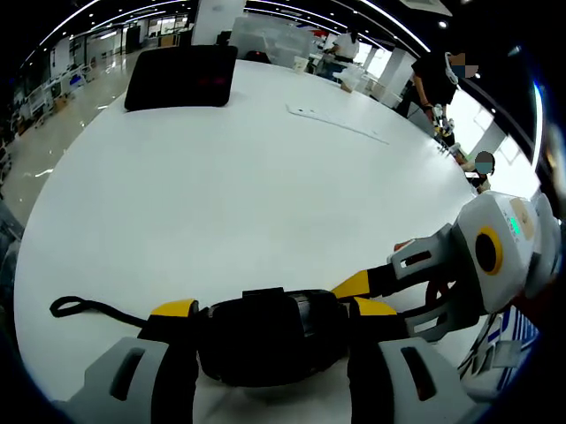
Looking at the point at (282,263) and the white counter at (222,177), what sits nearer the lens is the point at (282,263).
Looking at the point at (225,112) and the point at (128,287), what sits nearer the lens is the point at (128,287).
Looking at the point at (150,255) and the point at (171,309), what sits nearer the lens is the point at (171,309).
